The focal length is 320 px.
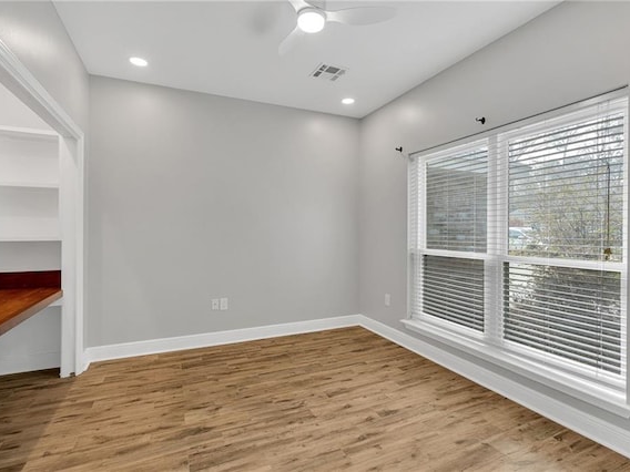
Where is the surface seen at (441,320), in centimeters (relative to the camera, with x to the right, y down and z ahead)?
(131, 88, 335)

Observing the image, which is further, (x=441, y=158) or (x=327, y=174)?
(x=327, y=174)

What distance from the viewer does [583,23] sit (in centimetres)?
213

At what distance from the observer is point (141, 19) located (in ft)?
8.02

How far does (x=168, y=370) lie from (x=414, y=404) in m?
2.21

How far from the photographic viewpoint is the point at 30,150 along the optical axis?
3.00 metres

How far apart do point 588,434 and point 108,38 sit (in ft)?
15.0

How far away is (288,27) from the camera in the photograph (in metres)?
2.56

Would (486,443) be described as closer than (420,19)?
Yes

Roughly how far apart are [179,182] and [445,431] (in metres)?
3.34

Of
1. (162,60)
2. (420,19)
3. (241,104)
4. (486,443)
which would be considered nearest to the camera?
(486,443)

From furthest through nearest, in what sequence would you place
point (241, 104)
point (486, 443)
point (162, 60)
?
point (241, 104)
point (162, 60)
point (486, 443)

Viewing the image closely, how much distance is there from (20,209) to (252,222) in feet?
7.09

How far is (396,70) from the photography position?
3179 millimetres

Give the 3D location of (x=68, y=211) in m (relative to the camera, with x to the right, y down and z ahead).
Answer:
(-2.18, -0.22, 2.86)

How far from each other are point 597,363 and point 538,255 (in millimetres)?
791

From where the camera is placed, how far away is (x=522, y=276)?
2.60m

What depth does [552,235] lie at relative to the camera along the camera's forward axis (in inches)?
94.5

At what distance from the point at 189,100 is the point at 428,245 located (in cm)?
311

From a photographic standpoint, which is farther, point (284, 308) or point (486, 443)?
point (284, 308)

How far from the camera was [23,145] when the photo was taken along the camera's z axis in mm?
2987

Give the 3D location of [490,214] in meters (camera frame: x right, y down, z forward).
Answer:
(1.53, -0.19, 2.83)

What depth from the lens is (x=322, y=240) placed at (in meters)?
4.35
